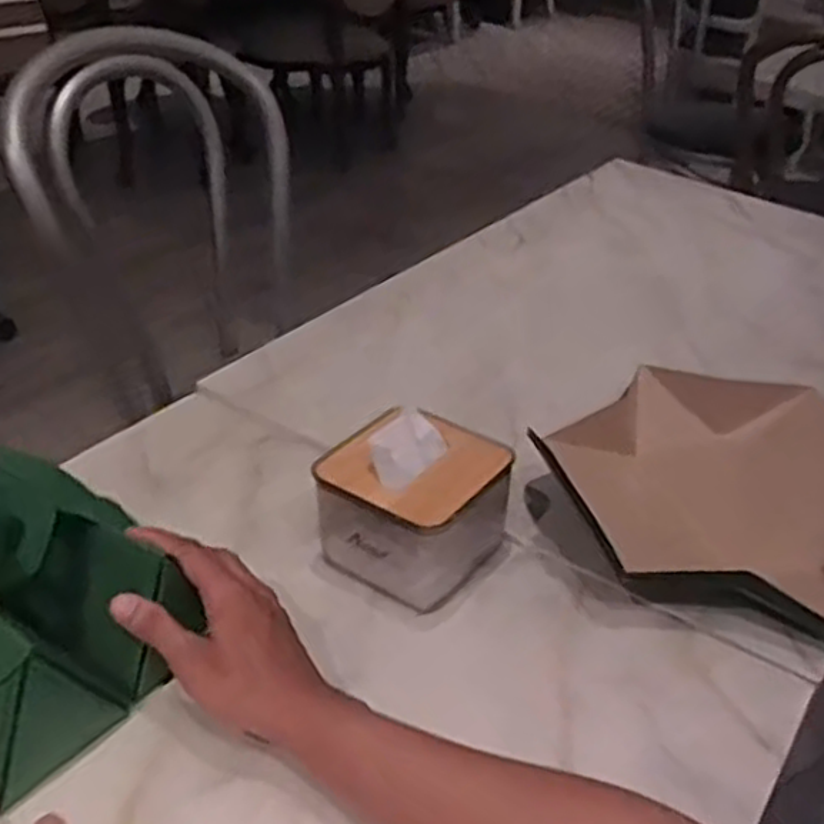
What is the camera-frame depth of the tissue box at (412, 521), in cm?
66.5
